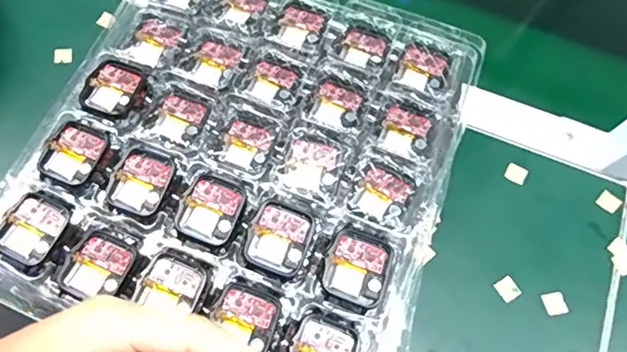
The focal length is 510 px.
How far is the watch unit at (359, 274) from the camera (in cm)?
31.1
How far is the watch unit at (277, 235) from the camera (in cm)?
31.9
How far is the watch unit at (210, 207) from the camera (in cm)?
32.6
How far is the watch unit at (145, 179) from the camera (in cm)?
33.4
